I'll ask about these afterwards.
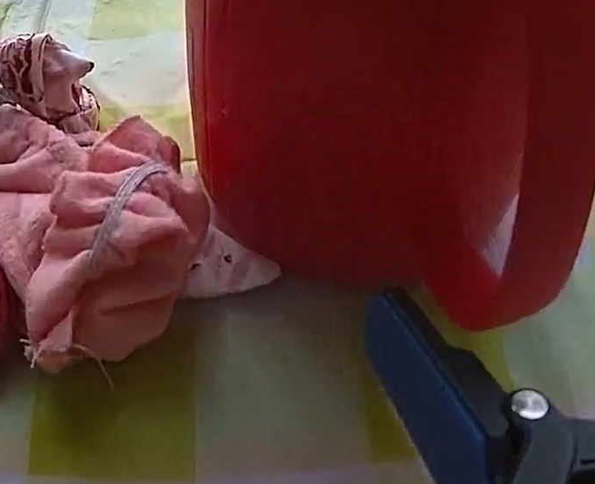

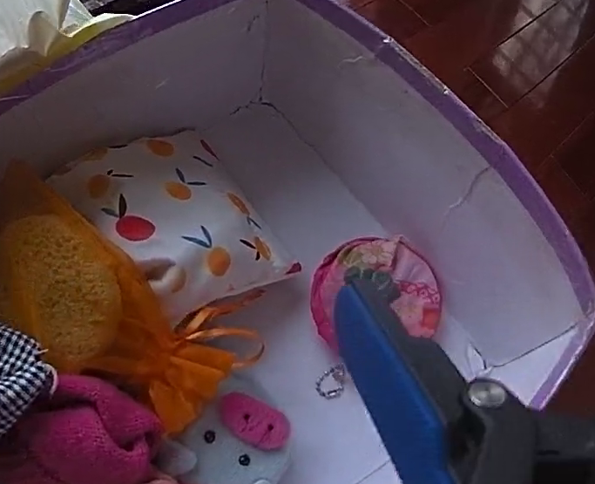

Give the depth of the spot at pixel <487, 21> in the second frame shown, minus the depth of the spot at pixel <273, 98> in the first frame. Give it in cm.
96.5 centimetres
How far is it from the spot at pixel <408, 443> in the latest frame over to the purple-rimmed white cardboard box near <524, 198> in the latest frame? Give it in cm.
17.0 centimetres
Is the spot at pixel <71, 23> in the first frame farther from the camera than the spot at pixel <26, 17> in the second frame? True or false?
true
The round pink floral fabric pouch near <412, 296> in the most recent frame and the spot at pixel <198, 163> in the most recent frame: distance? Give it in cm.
14.3 centimetres
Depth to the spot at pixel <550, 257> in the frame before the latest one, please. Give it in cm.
11.0 centimetres
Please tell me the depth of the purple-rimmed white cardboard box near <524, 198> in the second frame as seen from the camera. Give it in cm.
22.6 centimetres
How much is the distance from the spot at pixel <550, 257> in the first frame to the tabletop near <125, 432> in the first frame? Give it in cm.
13.6 centimetres
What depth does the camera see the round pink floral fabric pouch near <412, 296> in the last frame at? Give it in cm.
29.2 centimetres
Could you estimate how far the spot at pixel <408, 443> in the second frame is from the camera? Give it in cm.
8.6 centimetres
